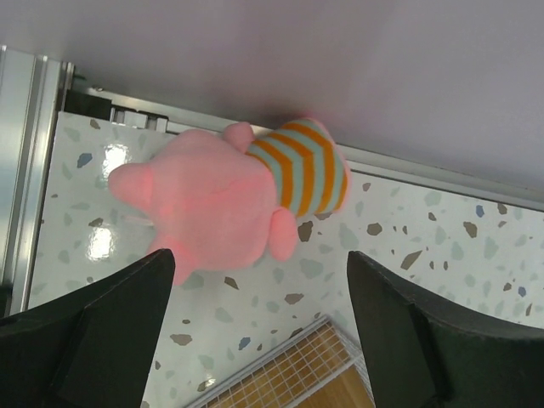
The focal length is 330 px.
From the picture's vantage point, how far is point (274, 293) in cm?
34.5

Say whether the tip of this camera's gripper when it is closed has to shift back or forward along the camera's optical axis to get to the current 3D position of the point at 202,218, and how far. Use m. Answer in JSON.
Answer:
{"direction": "forward", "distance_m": 0.086}

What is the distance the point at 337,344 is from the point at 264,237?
0.161 metres

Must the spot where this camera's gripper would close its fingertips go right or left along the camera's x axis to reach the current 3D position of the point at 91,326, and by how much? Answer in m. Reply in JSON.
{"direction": "left", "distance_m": 0.038}

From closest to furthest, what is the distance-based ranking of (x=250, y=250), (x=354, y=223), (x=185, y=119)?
(x=250, y=250), (x=185, y=119), (x=354, y=223)

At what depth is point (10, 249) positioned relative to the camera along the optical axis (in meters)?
0.279

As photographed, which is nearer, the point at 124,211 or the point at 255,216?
the point at 255,216

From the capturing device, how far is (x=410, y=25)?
15.1 cm

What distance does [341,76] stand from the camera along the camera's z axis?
0.691ft

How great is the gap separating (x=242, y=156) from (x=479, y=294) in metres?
0.359

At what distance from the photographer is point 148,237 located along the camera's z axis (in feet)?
1.013

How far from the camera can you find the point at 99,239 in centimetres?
29.8

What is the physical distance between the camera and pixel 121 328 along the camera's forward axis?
0.098 metres

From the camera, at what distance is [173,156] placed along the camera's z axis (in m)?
0.239

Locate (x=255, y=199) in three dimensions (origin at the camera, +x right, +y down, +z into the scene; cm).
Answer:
(-1.7, -0.6, 25.2)

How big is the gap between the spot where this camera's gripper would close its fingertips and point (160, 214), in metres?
0.114

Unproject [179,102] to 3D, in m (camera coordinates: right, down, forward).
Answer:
(-0.093, -0.100, 0.315)

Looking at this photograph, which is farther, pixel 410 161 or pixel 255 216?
pixel 410 161

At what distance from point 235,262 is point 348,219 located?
0.153m

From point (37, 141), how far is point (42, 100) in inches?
1.36

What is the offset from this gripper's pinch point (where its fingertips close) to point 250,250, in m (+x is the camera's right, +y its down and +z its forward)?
(-0.013, 0.010, 0.117)

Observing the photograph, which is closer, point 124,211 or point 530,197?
point 124,211

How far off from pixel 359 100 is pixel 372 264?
0.521 ft

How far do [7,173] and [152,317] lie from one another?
0.244m

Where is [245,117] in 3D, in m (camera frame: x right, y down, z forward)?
(-0.033, -0.090, 0.335)

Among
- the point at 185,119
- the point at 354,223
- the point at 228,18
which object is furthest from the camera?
the point at 354,223

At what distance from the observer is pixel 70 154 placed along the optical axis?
288mm
